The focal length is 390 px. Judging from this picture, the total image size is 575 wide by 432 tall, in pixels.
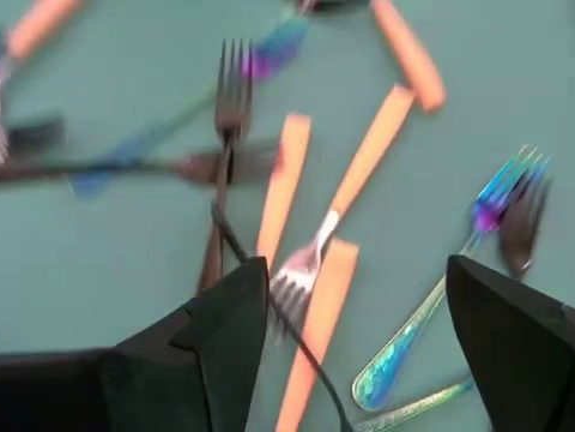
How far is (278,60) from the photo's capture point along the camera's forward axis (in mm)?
296

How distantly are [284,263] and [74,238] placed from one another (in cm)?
12.7

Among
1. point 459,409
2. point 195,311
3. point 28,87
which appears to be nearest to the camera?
point 195,311

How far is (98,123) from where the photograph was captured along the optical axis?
0.272 meters

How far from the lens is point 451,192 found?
0.880 feet

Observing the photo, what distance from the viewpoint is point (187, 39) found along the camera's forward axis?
11.94 inches

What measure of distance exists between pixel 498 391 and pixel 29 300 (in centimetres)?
24.3

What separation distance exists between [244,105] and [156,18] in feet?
0.356

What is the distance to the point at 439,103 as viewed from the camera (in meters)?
0.292

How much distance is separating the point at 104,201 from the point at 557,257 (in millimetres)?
306

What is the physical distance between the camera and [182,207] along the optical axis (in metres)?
0.254

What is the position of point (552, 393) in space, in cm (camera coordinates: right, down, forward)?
(4.3, 2.9, 5.9)

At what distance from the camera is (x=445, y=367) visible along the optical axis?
0.742 feet

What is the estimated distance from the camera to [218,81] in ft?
0.943

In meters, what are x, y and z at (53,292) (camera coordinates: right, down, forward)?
(-0.133, 0.044, 0.231)

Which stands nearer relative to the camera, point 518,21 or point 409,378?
point 409,378

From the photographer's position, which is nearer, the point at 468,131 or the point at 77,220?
the point at 77,220

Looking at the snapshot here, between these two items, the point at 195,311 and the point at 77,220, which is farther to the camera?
the point at 77,220

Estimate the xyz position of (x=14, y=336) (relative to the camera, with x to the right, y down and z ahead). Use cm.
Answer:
(-14.8, 6.6, 22.1)

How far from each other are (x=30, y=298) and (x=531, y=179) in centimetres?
33.5

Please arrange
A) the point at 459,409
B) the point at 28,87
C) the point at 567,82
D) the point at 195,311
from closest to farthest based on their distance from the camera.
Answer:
the point at 195,311
the point at 459,409
the point at 28,87
the point at 567,82

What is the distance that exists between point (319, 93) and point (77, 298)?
0.211m

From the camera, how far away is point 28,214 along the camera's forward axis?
0.246 m
